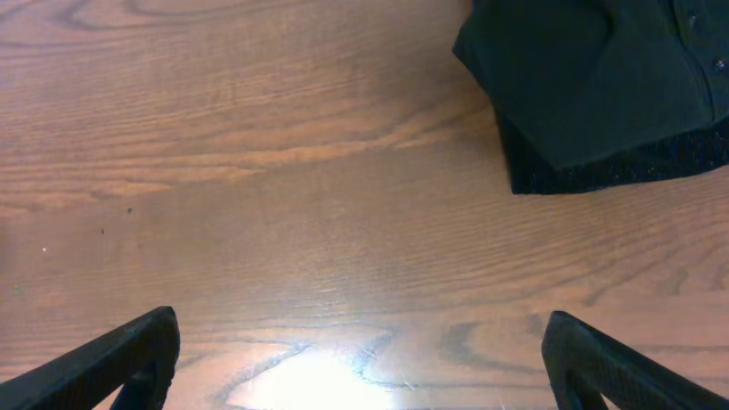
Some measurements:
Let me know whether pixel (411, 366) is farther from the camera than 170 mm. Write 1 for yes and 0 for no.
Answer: 1
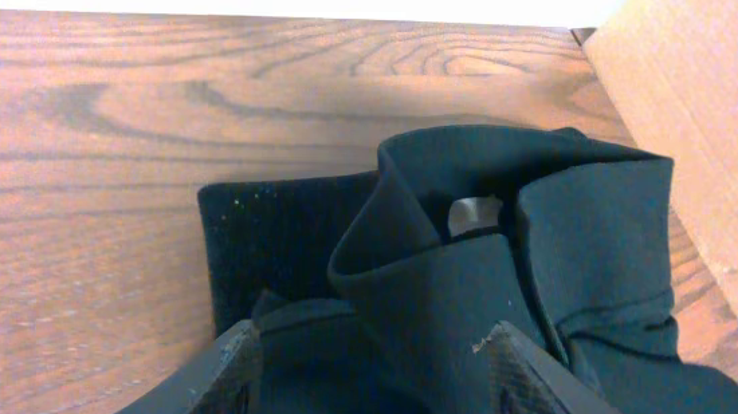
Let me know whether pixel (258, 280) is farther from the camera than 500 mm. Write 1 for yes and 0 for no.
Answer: 0
